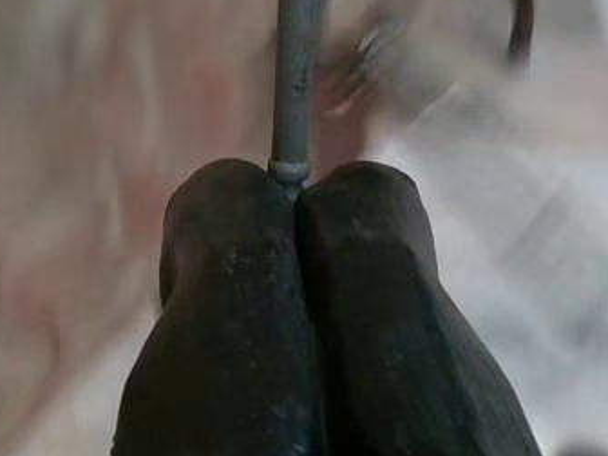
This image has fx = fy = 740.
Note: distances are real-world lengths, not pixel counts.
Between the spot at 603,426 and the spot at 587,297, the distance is 11.6cm.
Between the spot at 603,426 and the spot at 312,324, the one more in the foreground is the spot at 312,324.
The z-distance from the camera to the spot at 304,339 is 6.5cm.
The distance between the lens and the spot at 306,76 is 9.8cm.
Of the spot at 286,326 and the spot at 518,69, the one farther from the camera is the spot at 518,69.
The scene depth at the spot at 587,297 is 72.9cm.
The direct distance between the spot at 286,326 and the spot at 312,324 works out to 0.6cm.
